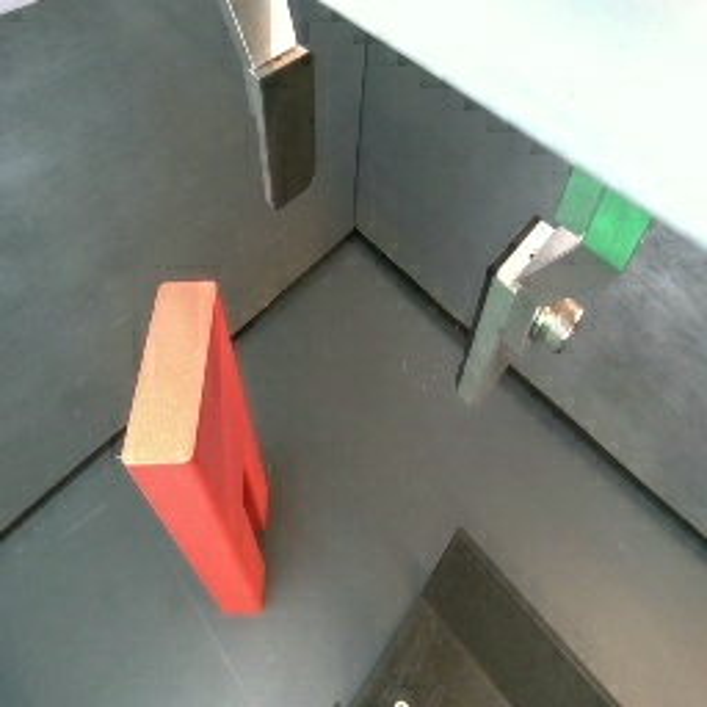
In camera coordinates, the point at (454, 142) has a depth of 13.8 in.
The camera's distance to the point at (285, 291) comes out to 15.1 in.
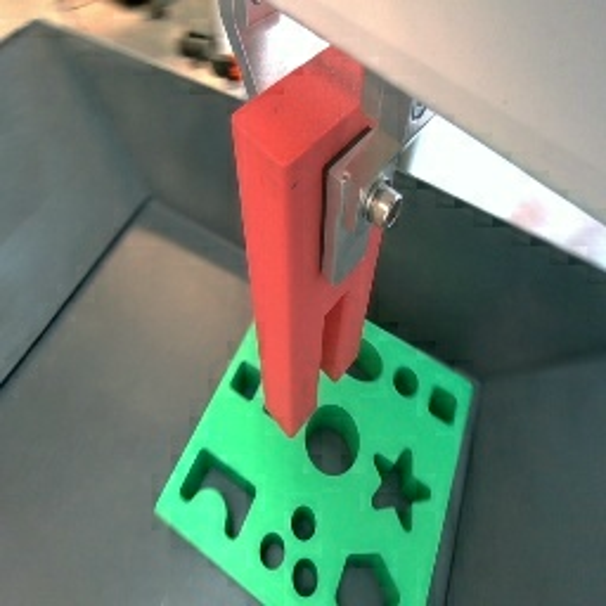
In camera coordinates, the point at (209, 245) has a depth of 20.2 in.
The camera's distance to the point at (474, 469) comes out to 15.2 in.
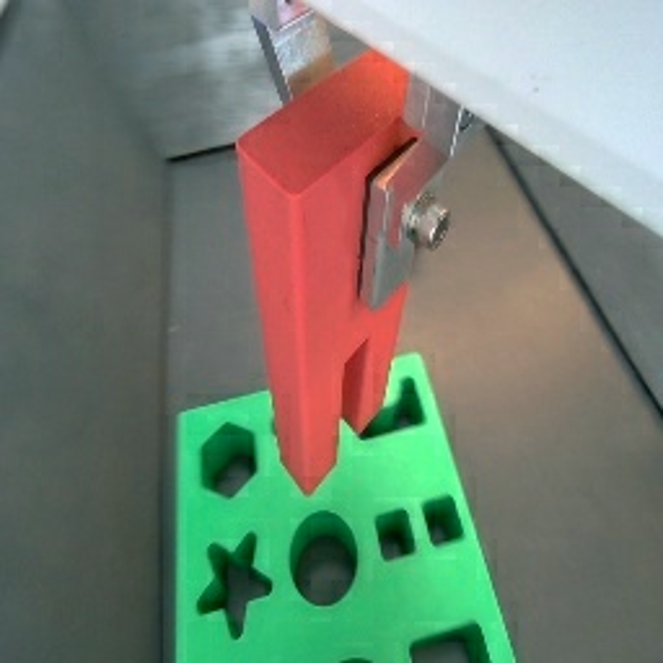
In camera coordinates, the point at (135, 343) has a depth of 17.1 in.
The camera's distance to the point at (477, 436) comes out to 15.8 in.
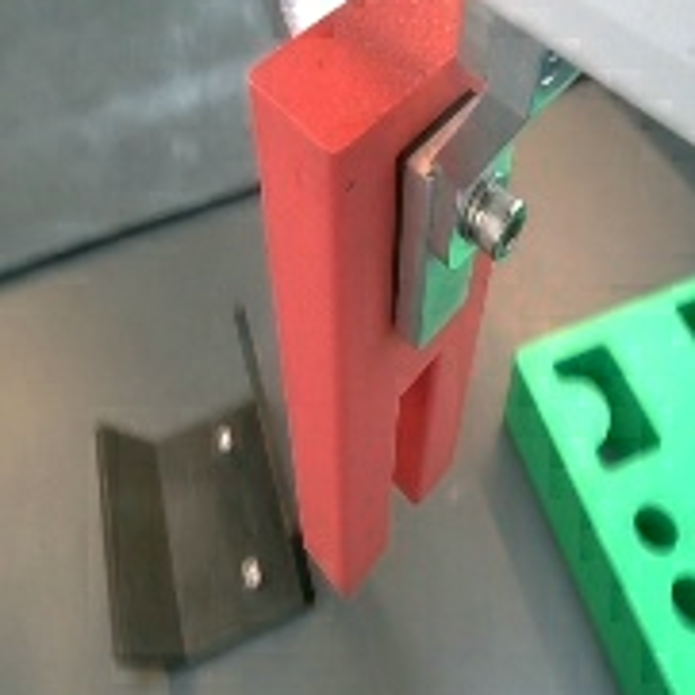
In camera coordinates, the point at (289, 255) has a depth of 5.3 in.
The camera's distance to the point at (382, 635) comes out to 13.3 in.
